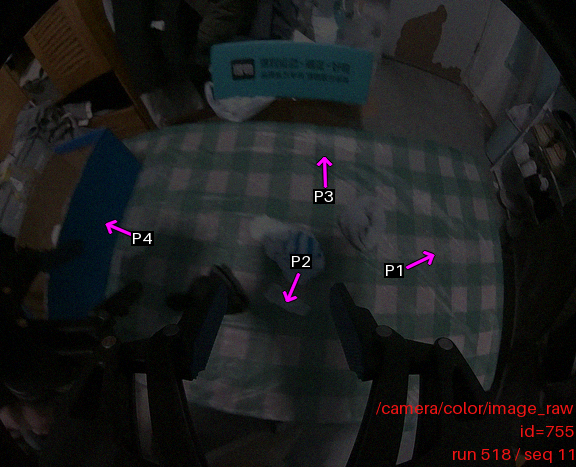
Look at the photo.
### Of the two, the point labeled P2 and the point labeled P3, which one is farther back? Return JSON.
{"result": "point labeled P3"}

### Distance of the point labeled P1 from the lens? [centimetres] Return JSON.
{"result_cm": 25.1}

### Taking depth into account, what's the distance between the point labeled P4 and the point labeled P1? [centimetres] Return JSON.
{"result_cm": 46.1}

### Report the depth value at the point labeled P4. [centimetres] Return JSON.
{"result_cm": 25.3}

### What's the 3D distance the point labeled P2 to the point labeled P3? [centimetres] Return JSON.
{"result_cm": 19.9}

